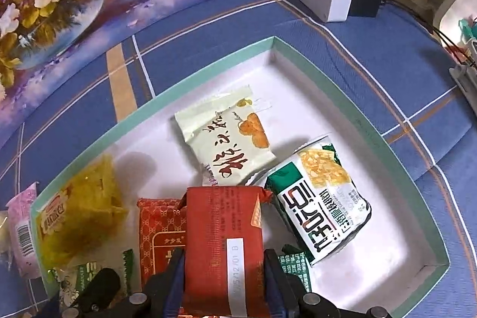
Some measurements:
- Can you estimate how wide the red packet actually is?
A: 37 mm
B: 135 mm
C: 20 mm
D: 71 mm
- A
- Work out how far the red packet is from the camera's viewpoint.
A: 33 mm
B: 18 mm
C: 109 mm
D: 60 mm
- C
- Which lies at a shorter distance from the camera: the red patterned flat pack or the white-and-green pillow bag?
A: the white-and-green pillow bag
B: the red patterned flat pack
- A
